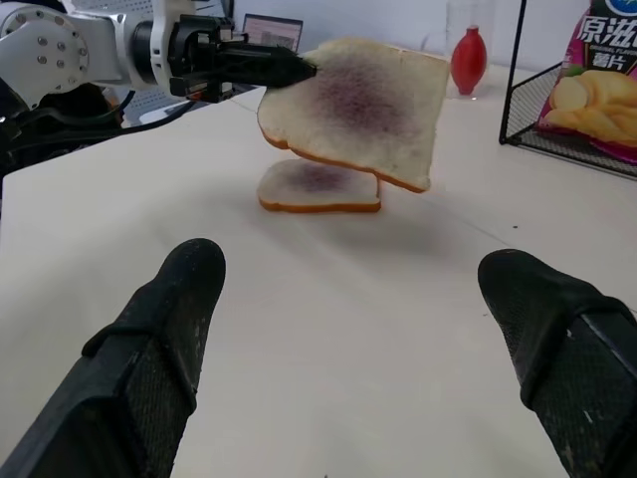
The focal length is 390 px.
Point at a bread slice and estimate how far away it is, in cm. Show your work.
Pixel: (365, 115)
Edges: (339, 164), (375, 43)
Size in the image = sqrt((375 - 339)^2 + (164 - 43)^2) = 126 px
Actual size ≈ 10.0 cm
Distance = focal length * actual size / size in the image = 390 * 10.0 / 126 = 31.0 cm
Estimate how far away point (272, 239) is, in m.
0.379
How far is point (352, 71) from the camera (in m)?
0.313
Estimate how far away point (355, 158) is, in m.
0.319
